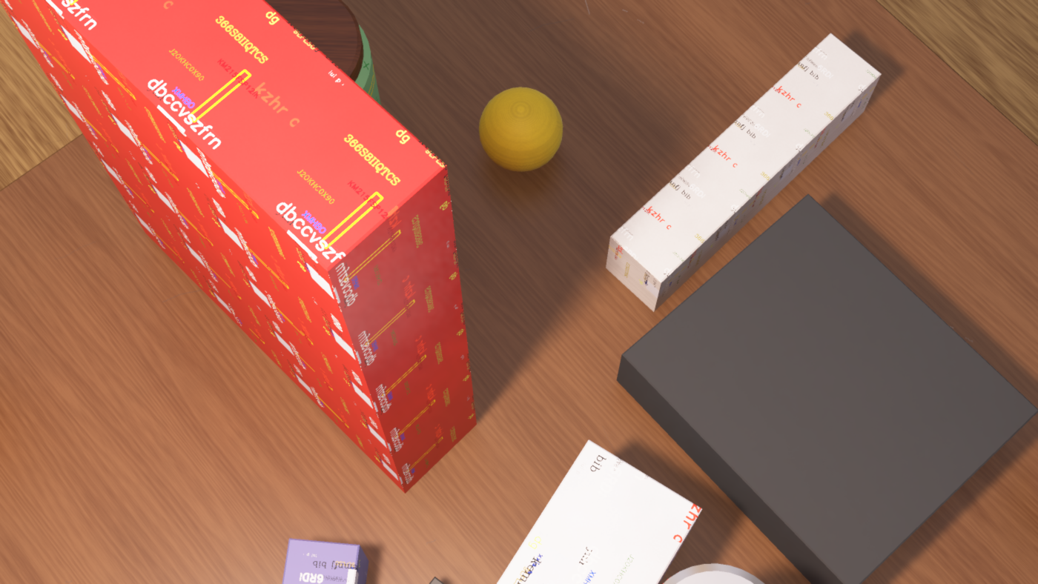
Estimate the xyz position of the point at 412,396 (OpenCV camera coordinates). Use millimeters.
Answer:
(-48, 47, 632)

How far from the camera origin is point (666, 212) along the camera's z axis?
76.2 cm

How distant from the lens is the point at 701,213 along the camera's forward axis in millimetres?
762

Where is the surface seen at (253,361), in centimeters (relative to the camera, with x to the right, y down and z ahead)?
(-14.9, 3.9, 78.0)

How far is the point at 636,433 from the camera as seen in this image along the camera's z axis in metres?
0.76

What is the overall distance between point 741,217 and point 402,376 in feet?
0.88

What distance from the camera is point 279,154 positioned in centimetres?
47.0

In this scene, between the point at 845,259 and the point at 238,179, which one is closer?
the point at 238,179

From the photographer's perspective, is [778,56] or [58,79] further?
[778,56]

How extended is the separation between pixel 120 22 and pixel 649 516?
33.9 centimetres

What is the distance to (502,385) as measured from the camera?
775mm

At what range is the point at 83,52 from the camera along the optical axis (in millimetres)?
514

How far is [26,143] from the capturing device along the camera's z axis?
171.9cm

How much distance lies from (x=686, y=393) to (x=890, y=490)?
114 mm

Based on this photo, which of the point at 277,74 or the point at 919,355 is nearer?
the point at 277,74

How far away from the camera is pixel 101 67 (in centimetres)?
50.7

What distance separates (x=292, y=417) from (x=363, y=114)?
32.9 cm
